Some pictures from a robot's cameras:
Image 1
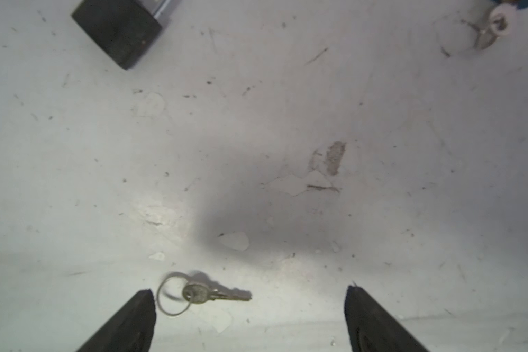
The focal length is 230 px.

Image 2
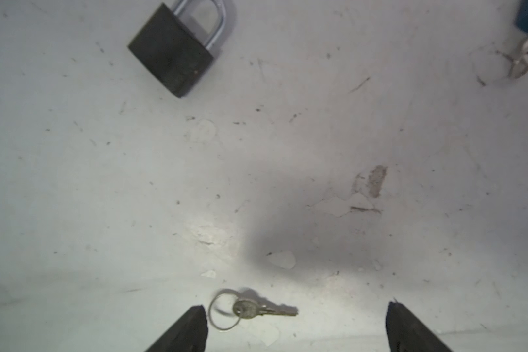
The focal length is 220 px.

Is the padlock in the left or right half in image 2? left
